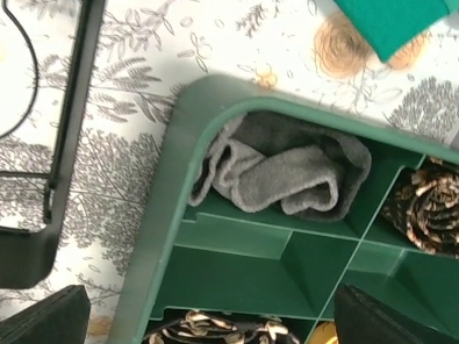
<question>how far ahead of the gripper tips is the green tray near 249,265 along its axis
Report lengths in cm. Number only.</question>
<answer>10.7</answer>
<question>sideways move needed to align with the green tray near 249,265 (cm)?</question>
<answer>right 2.5</answer>
